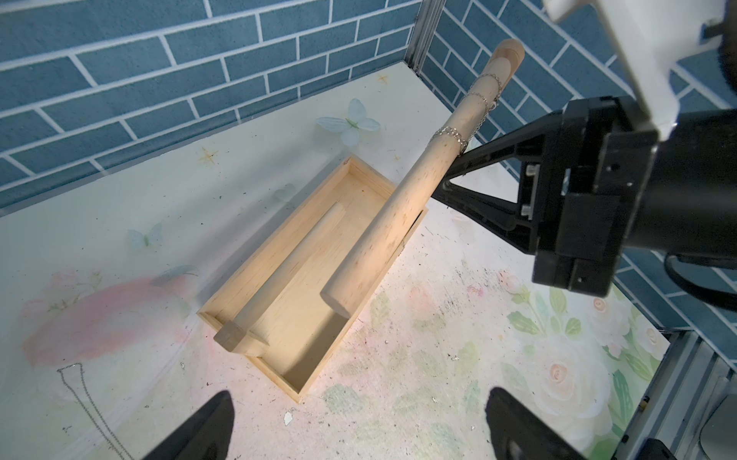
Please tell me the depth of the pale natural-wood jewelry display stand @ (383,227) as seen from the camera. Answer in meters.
Somewhere near 0.128 meters.
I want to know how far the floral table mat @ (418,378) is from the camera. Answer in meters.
0.343 meters.
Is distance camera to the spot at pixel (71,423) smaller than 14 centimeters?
no
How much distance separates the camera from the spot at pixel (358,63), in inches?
I'd say 20.6 inches.
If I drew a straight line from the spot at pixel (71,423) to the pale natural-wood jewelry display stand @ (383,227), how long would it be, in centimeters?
It comes to 38.6 centimeters.
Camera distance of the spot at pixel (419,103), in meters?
0.530 meters.
